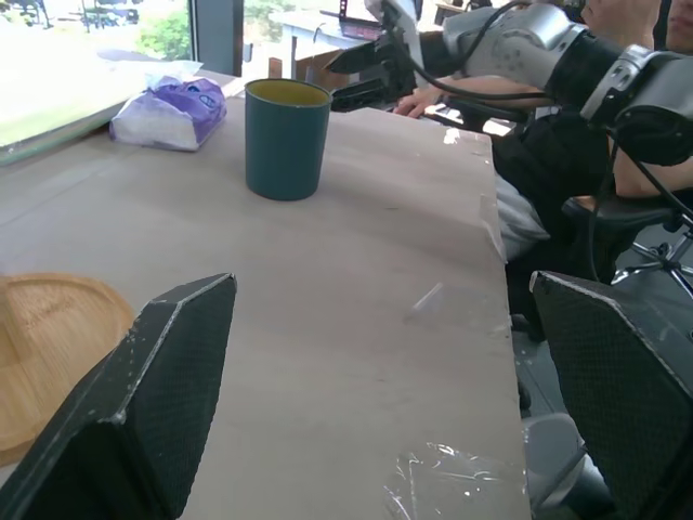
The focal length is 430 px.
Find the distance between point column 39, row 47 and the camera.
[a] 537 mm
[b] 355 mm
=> a
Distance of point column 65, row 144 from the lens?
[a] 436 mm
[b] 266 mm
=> a
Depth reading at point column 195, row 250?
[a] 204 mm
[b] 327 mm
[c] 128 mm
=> b
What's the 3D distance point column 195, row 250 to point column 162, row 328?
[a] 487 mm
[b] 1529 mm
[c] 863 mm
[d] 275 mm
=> d
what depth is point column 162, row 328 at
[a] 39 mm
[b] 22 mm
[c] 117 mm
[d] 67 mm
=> d
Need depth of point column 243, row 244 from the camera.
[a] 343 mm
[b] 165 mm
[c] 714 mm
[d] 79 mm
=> a
